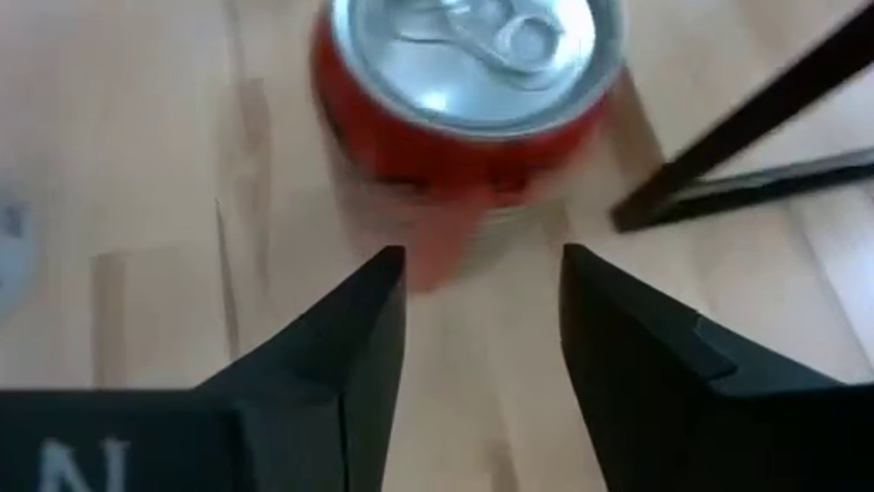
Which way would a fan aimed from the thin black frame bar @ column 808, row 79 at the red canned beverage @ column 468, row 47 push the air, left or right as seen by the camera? left
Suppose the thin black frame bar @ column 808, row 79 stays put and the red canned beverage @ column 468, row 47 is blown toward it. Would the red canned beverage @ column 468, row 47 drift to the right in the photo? yes
